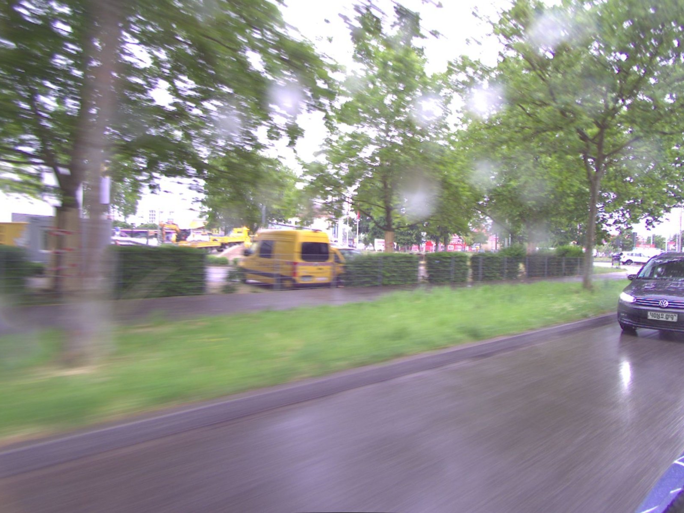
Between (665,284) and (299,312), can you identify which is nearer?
(665,284)

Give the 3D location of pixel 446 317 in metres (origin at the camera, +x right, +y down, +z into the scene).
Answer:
(1.89, 1.07, 7.64)

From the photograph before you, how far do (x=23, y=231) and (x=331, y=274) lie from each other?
56.7 ft

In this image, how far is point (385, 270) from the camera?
59.9ft

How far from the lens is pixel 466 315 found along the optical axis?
26.5 feet

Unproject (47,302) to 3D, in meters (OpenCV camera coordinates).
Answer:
(-8.36, 1.25, 12.17)

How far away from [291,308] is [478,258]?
51.0 feet

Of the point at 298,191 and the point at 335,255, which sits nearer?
the point at 335,255

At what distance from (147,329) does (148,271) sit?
4.87 m

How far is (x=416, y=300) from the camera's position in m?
10.9

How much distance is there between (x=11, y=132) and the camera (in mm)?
10232

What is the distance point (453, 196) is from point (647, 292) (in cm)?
1327

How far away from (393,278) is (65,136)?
1267cm

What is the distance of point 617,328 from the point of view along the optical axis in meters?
8.81

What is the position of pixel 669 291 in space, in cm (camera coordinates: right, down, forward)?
(604, 62, 776)

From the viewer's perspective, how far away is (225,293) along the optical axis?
13604 mm

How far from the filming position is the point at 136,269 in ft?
39.8

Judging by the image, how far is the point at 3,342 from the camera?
6.06 meters

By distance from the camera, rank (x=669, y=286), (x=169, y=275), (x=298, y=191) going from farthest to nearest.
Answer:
1. (x=298, y=191)
2. (x=169, y=275)
3. (x=669, y=286)

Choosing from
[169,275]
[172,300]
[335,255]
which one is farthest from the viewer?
[335,255]

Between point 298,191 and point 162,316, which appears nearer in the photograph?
point 162,316

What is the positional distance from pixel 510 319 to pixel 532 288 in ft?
27.4

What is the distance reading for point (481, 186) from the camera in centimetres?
2434
